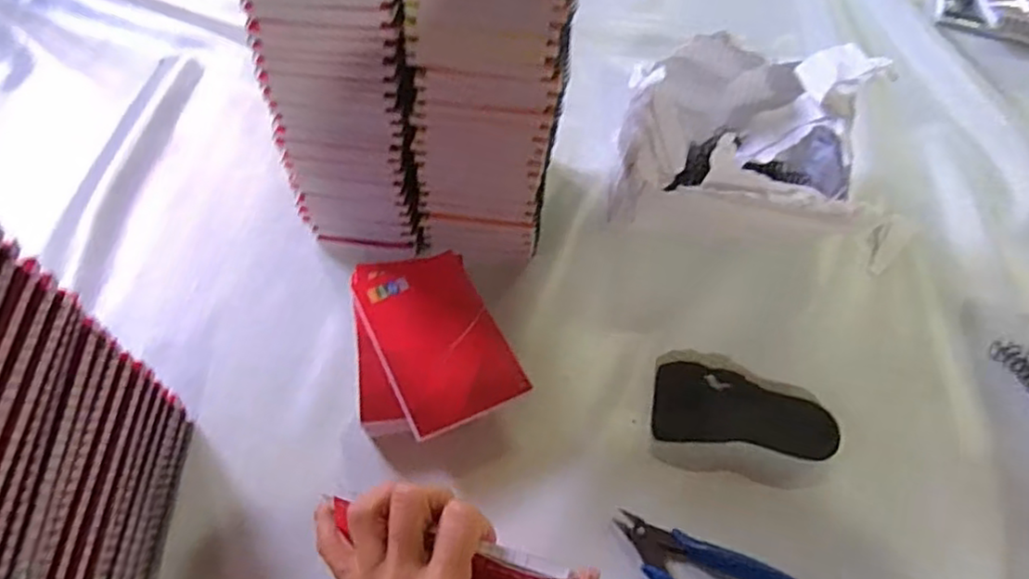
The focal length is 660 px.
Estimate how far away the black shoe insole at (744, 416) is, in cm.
45.9
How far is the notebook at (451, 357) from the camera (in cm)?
46.0
